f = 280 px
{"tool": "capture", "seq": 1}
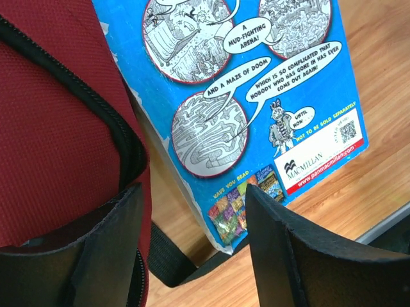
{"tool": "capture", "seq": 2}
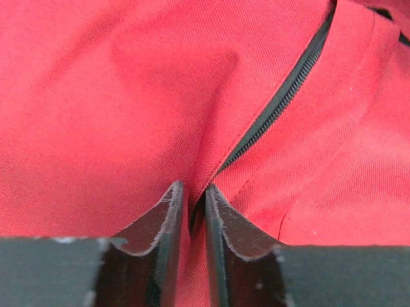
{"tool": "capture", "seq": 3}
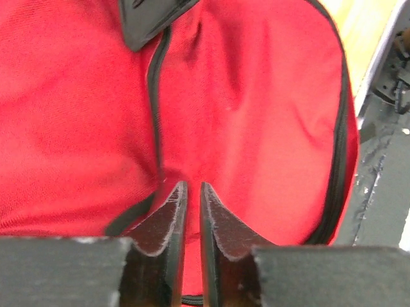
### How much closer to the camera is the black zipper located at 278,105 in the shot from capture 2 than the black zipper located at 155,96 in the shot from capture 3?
5.7 cm.

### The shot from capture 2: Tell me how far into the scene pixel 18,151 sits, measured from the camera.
14.6 cm.

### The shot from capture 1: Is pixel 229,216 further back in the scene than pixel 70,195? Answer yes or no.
Yes.

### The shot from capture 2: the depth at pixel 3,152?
14.4 cm.

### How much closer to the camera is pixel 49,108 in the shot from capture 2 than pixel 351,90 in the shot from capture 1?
2.8 cm.

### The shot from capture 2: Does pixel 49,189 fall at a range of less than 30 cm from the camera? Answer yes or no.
Yes.

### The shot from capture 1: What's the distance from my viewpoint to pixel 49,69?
9.8 cm.

